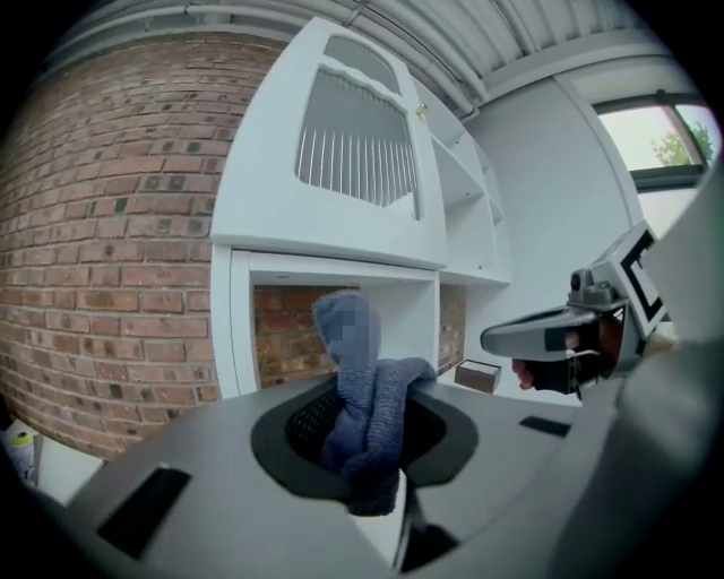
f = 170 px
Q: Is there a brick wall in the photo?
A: Yes, there is a brick wall.
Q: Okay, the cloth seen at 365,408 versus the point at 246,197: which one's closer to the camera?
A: cloth seen at 365,408
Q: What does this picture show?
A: A wide-angle view shows a fuzzy blue-grey cloth at the gripper in front of a white cabinet, with a brick wall on the left and another gripper device on the right.
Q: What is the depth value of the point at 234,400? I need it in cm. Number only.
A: 6.0
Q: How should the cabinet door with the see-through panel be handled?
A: Open it gently and avoid pressing or knocking the panel, as it may be glass.
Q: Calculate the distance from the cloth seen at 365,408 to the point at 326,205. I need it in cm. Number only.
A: 16.0
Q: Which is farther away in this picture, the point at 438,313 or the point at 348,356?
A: point at 438,313
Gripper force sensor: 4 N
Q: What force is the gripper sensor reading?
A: The gripper force sensor reads 4 N.
